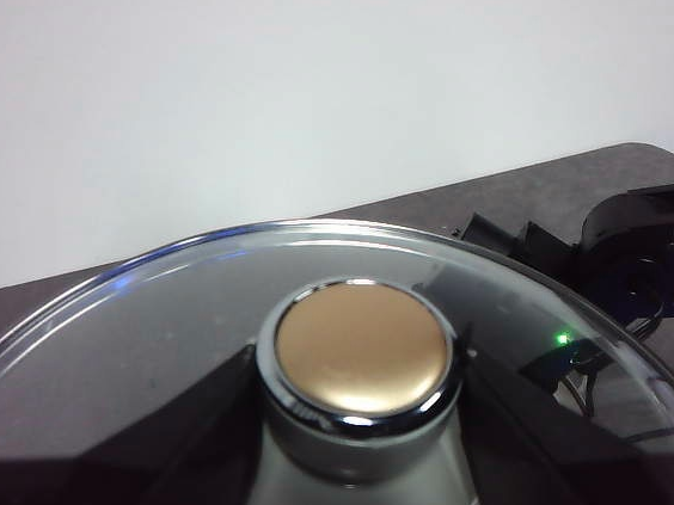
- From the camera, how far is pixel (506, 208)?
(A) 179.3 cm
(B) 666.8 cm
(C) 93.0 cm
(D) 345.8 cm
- (C)
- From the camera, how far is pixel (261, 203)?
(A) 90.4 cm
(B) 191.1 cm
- (A)
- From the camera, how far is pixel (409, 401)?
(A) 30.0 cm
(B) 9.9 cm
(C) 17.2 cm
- (B)
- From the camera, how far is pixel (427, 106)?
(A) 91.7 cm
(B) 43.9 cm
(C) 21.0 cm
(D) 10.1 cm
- (A)
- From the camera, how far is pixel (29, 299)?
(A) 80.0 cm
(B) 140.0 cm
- (A)
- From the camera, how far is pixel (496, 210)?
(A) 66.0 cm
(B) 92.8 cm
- (B)
